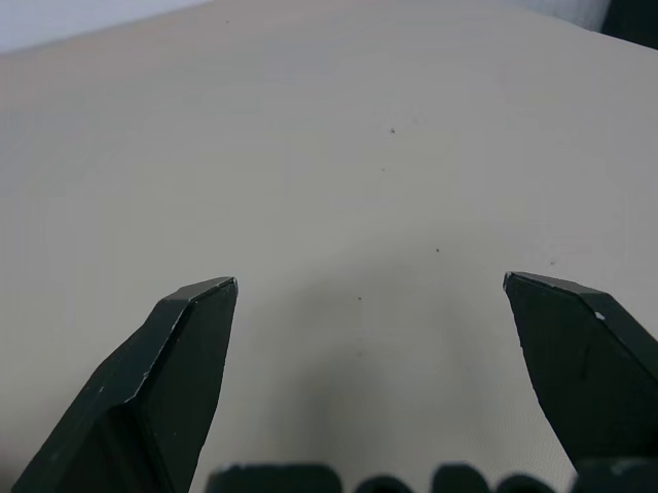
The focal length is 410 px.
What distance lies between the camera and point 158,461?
6.3 centimetres

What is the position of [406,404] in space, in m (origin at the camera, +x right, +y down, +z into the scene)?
(0.028, 0.053, 0.136)

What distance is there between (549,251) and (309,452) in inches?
5.19

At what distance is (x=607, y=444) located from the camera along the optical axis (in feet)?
0.222

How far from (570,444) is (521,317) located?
0.029 m

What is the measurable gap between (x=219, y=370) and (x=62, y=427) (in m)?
0.036

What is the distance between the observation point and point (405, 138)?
0.265 meters

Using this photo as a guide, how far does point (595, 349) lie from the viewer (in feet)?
0.232

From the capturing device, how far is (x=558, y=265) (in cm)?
17.1

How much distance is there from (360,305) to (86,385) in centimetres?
12.0

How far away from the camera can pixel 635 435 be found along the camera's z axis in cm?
6.5

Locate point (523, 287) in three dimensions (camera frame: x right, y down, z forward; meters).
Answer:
(0.048, 0.010, 0.096)

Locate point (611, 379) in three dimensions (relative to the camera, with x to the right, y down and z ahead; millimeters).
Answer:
(48, 22, 67)

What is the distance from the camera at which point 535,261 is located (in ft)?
0.565

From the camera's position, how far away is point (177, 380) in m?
0.068

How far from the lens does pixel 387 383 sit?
0.144 m
